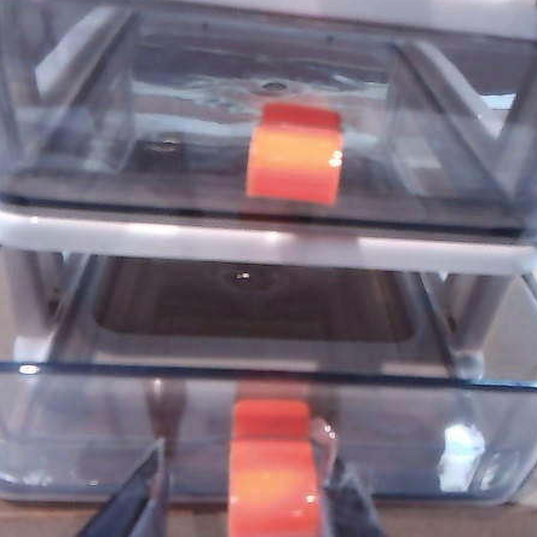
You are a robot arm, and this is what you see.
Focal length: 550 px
distance camera the drawer at [192, 180]
Spell it out. ten centimetres
Work out how far left or right the drawer at [192, 180] is from the claw. Spell it out. one centimetre to the left
Which way, up or down in the wrist camera picture, should the jaws move so they point straight at the drawer at [192, 180]? up
